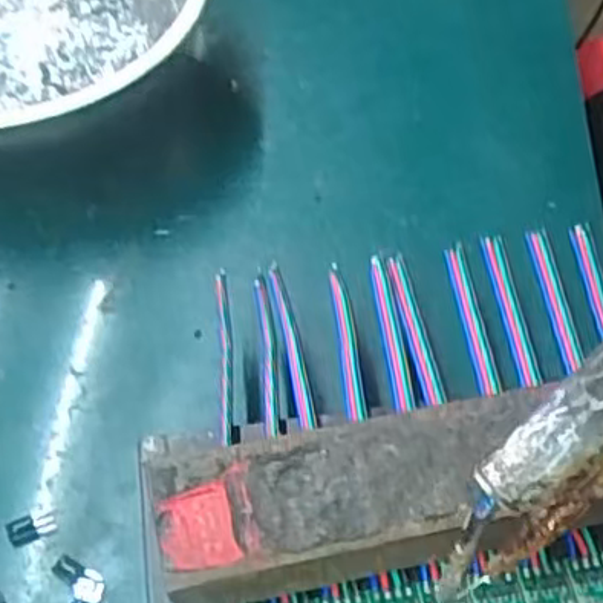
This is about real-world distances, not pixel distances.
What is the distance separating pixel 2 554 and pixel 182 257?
0.348 ft

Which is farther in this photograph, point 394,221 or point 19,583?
point 394,221

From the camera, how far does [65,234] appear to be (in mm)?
302

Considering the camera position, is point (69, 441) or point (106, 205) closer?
point (69, 441)

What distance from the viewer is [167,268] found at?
0.295 meters

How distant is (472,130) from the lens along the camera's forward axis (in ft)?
1.081

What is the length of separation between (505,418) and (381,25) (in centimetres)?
19.5

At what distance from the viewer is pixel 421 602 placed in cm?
21.0

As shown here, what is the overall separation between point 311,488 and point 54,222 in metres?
0.143

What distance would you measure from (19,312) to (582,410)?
0.180 m

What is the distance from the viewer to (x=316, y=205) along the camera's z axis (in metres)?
0.310

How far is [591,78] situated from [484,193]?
48.3 cm

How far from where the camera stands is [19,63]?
320 mm

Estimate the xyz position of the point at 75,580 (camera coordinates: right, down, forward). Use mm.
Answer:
(-56, 69, 230)

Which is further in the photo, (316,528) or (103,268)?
(103,268)

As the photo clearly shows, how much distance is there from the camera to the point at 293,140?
1.071 ft

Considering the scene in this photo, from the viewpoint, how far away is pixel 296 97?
1.104ft

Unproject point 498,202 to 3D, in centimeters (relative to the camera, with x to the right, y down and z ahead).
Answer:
(6.4, -3.1, 30.9)

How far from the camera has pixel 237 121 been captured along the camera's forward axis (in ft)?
1.093

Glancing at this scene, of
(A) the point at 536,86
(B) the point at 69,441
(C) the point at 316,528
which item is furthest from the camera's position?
(A) the point at 536,86

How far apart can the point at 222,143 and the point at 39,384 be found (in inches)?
4.18

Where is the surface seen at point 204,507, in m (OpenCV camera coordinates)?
(-0.021, 0.045, 0.201)

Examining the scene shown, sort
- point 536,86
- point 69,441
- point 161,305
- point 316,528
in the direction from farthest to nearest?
point 536,86 > point 161,305 > point 69,441 > point 316,528
